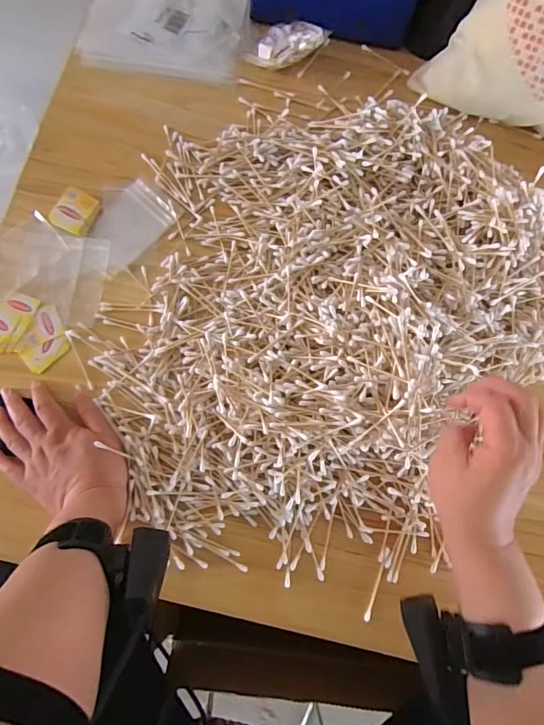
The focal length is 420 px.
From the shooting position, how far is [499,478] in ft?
1.034

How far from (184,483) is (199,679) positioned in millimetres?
305

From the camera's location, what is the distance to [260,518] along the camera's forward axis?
1.443 ft

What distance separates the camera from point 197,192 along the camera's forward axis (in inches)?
20.21

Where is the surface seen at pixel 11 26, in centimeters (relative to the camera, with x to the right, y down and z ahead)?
(-52.4, -67.6, 85.2)

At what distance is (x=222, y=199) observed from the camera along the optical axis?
510 millimetres

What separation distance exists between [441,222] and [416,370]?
0.202 meters

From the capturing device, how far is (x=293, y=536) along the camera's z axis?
1.445ft

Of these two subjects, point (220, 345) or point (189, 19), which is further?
point (189, 19)

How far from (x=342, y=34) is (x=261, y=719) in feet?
3.852

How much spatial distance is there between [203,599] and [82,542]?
17.0 centimetres

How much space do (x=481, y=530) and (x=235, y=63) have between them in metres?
0.588

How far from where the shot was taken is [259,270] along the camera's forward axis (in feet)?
1.584

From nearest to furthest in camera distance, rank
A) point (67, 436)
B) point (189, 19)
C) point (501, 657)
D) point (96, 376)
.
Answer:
point (501, 657)
point (67, 436)
point (96, 376)
point (189, 19)

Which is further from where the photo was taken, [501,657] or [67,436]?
[67,436]

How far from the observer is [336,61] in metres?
0.553

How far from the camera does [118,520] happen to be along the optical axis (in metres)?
0.393

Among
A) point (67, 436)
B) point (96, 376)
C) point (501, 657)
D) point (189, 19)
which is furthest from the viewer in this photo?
point (189, 19)

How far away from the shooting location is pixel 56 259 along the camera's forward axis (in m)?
0.493

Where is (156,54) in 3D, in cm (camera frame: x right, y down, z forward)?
(-14.9, -39.6, 54.4)

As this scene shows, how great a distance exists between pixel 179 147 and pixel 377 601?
0.563 metres

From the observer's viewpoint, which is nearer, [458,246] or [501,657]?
[501,657]

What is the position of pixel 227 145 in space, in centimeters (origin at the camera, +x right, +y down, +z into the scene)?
(-5.3, -26.1, 51.0)
